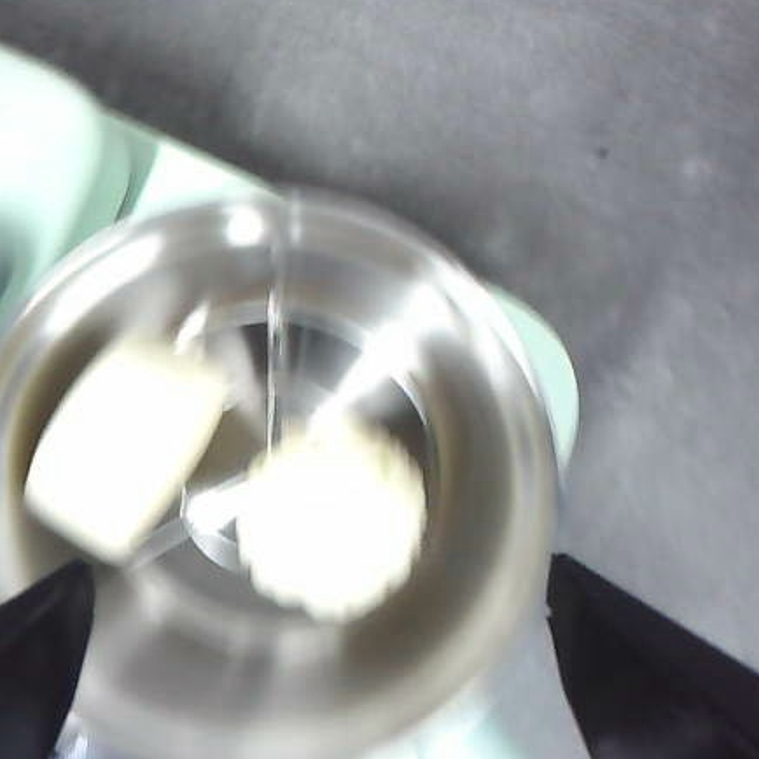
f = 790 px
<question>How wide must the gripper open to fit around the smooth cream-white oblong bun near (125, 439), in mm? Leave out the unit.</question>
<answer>41</answer>
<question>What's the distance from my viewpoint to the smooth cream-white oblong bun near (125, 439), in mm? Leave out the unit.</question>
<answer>218</answer>
